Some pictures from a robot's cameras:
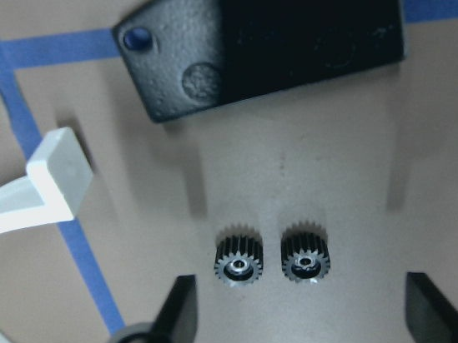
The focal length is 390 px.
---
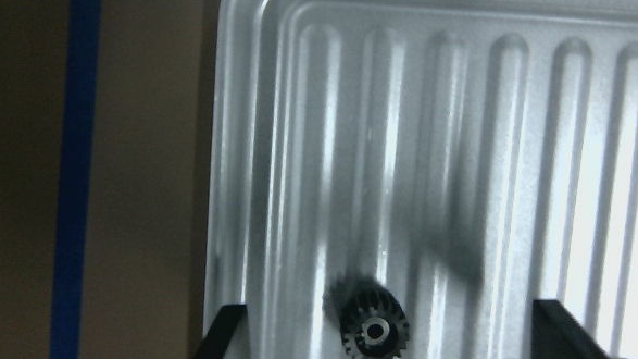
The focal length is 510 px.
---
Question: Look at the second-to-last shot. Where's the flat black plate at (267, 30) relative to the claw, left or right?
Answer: left

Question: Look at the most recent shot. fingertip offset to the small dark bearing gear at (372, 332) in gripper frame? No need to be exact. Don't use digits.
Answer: left by five millimetres, down by five millimetres, forward by one millimetre

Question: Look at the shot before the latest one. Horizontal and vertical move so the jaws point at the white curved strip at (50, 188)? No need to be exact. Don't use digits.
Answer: left by eighty-five millimetres, up by forty-seven millimetres

